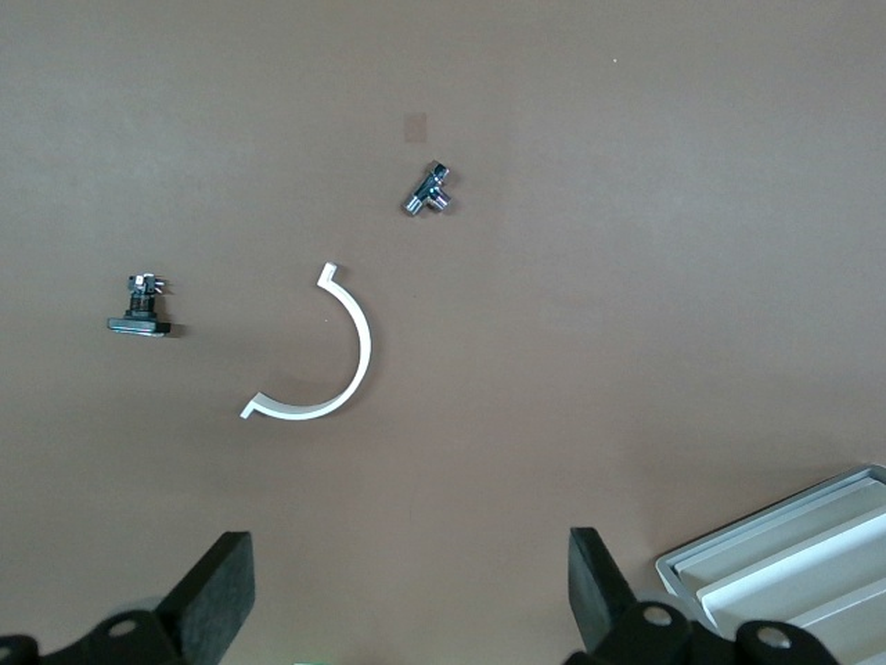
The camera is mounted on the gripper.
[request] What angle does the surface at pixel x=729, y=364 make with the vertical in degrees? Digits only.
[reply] 90
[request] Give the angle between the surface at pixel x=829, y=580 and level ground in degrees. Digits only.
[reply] 76
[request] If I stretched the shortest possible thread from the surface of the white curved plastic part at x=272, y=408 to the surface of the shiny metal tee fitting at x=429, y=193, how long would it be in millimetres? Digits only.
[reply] 95
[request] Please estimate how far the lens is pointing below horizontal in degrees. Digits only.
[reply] 81
